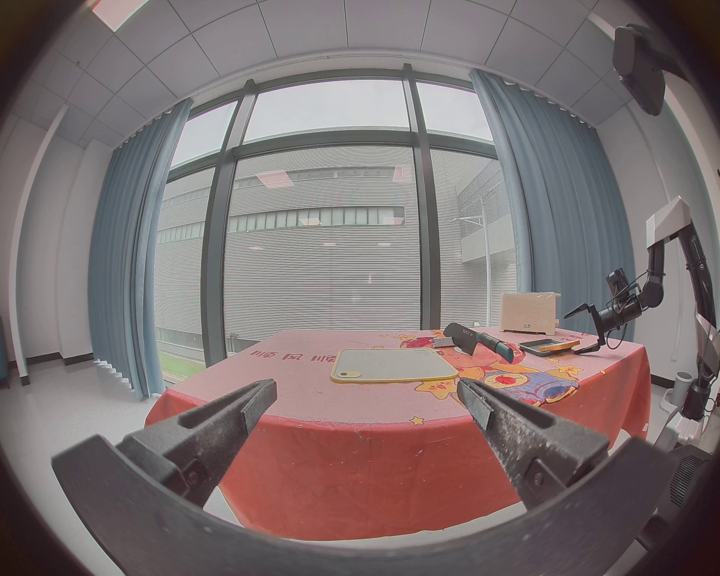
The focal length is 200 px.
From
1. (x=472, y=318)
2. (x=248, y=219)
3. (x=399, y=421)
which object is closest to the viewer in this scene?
(x=399, y=421)

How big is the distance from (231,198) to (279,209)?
44.5 centimetres

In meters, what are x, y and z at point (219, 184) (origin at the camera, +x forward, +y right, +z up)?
(1.119, -0.996, 0.716)

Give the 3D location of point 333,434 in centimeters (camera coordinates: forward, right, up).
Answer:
(20.5, -3.1, -18.5)

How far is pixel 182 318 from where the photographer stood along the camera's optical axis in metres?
1.19

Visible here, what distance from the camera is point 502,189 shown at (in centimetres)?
116.3

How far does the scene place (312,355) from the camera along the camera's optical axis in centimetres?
48.5

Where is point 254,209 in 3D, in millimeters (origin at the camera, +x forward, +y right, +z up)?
(1239, -746, 538)

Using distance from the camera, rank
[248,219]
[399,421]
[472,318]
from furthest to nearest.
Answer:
[248,219] > [472,318] > [399,421]

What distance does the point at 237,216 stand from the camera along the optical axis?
1245 millimetres

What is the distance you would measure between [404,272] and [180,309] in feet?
5.52

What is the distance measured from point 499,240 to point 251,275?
170.2cm

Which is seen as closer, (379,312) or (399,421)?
(399,421)

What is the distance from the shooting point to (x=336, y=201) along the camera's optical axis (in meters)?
1.21

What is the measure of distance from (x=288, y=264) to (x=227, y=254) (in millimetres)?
497

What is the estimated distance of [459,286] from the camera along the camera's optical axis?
3.787ft

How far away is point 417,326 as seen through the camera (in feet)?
3.85

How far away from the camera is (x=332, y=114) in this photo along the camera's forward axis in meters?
1.23

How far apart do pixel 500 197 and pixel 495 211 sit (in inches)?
5.42

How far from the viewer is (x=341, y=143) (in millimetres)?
1205

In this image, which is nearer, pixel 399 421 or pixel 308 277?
pixel 399 421

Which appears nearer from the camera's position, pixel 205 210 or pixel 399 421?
pixel 399 421

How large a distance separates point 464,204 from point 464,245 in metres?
0.29
